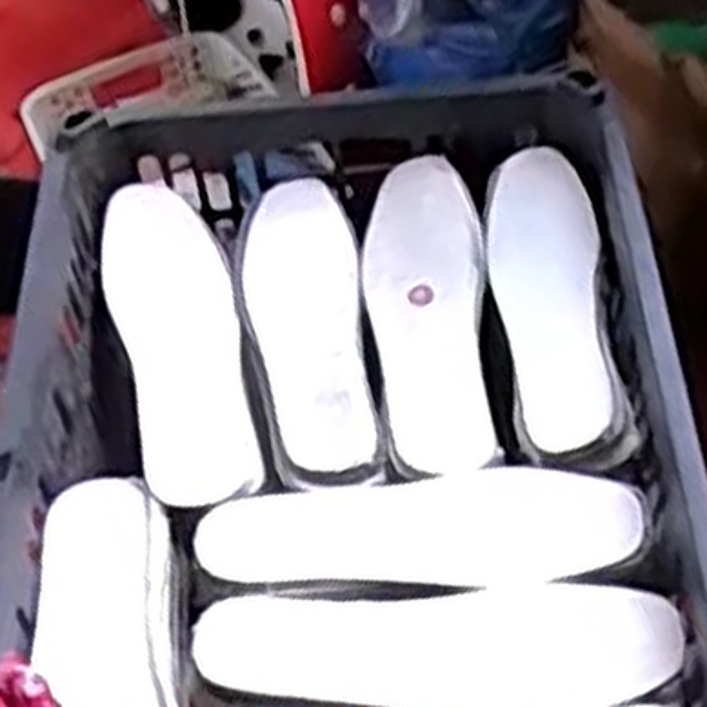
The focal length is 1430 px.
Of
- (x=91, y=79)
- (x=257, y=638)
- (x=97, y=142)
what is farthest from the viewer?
(x=91, y=79)

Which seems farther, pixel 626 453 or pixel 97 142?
pixel 97 142

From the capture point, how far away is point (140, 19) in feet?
4.45

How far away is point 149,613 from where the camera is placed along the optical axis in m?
0.72

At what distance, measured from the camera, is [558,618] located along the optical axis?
0.69 metres

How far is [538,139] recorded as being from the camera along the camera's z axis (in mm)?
886

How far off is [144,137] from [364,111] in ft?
0.45

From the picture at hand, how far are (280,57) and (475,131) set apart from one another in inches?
17.61

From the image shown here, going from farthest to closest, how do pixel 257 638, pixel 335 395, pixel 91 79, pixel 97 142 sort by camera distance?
pixel 91 79 → pixel 97 142 → pixel 335 395 → pixel 257 638

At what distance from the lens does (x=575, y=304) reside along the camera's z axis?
92.1cm

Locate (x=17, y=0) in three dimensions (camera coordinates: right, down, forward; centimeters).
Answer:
(-34.4, -36.2, 147.3)

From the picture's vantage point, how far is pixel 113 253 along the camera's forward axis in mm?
884

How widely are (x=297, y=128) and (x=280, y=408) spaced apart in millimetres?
208

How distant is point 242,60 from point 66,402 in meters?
0.52

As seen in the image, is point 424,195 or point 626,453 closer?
point 626,453

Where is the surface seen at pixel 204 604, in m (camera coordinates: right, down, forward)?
(-0.074, 0.124, 0.717)

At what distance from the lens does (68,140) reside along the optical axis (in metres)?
0.87

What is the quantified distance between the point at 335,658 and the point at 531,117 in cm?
36.6

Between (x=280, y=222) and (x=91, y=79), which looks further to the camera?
(x=91, y=79)

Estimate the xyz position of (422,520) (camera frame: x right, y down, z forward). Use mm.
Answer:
(36, 86, 739)

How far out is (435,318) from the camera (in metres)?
0.84

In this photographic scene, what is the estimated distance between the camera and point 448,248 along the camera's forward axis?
0.86 meters

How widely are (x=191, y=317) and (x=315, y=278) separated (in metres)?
0.08
